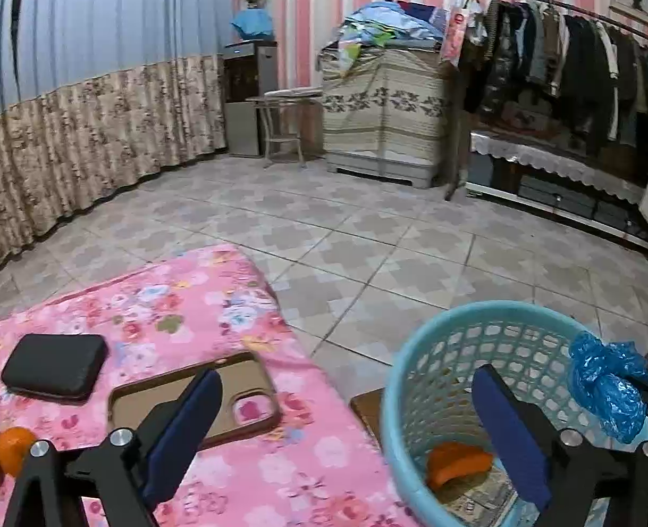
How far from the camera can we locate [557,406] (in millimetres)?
272

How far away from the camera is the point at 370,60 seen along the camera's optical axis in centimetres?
165.9

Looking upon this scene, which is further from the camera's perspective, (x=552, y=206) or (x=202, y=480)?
(x=552, y=206)

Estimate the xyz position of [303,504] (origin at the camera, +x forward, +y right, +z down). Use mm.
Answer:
(168, -16, 152)

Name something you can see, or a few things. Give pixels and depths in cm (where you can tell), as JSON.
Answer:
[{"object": "crumpled orange plastic scrap", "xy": [459, 466], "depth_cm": 32.5}, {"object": "brown phone case", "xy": [152, 400]}, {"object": "pink floral cloth", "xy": [292, 501], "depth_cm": 17.0}, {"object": "round light-blue perforated plastic basket", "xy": [397, 421], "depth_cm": 19.0}]

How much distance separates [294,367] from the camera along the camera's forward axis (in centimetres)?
26.8

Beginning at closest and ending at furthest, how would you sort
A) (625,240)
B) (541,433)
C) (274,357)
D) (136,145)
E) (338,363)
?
(541,433) → (274,357) → (338,363) → (625,240) → (136,145)

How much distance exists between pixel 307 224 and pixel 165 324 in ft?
4.161

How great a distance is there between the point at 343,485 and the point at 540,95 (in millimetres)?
1932

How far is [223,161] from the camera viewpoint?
2663 millimetres

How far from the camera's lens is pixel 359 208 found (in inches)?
66.81

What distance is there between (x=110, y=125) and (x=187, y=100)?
716 mm

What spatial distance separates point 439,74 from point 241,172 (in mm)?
1509

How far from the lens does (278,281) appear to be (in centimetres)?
117.6

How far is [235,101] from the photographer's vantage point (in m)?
2.523

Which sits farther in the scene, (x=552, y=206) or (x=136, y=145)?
(x=136, y=145)

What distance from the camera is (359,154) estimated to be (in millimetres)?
2015

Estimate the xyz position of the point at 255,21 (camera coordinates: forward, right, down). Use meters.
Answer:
(2.143, -0.595, -2.010)
